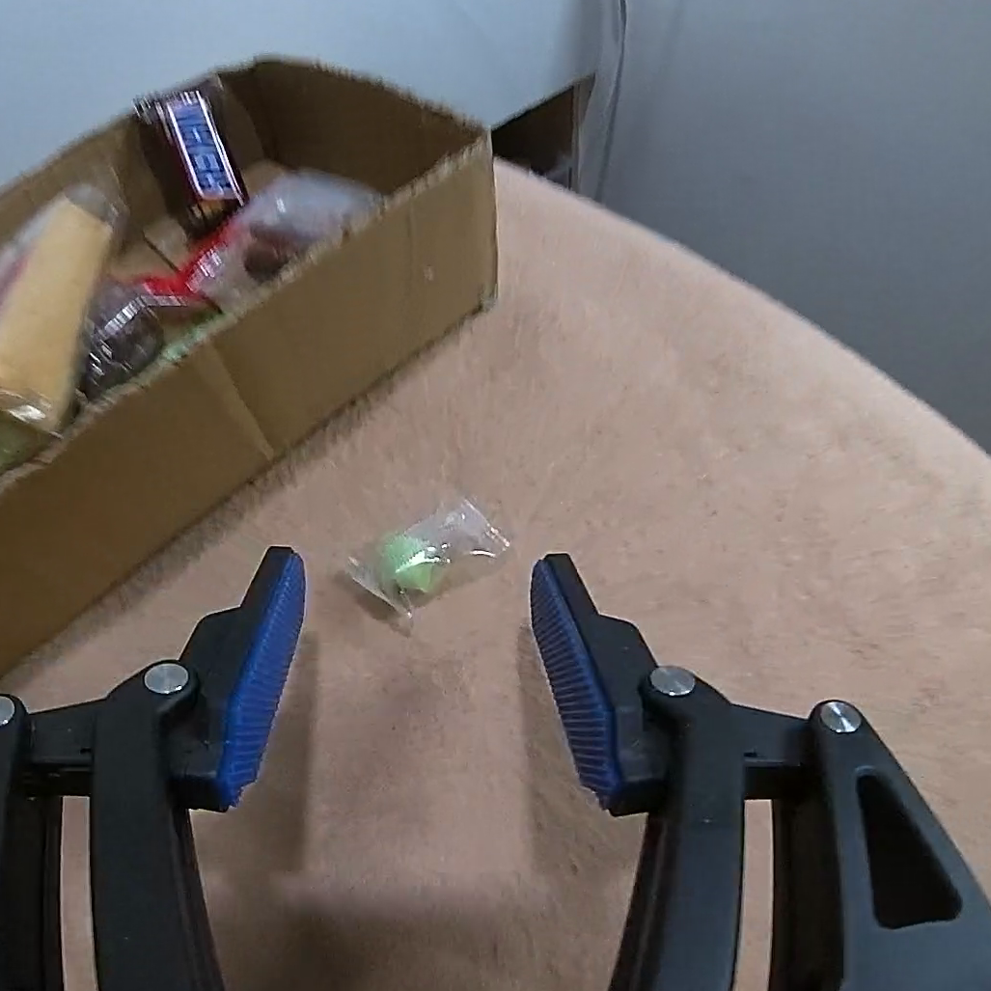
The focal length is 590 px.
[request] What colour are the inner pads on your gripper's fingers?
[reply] Blue
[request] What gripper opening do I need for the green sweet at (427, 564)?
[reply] The estimated width of the green sweet at (427, 564) is 19 millimetres.
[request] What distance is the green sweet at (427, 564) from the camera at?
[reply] From where the picture was taken, the green sweet at (427, 564) is about 153 millimetres away.
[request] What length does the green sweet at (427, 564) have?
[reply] The longest measurement of the green sweet at (427, 564) is around 38 millimetres.
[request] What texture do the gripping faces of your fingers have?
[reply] They are covered in fine parallel ridges.
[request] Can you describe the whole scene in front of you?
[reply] An open cardboard box holding several wrapped snacks sits on a soft, fabric-covered surface. A small item in a clear wrapper lies outside the box, between the tips of my open gripper. Behind the surface there is a plain, pale background.
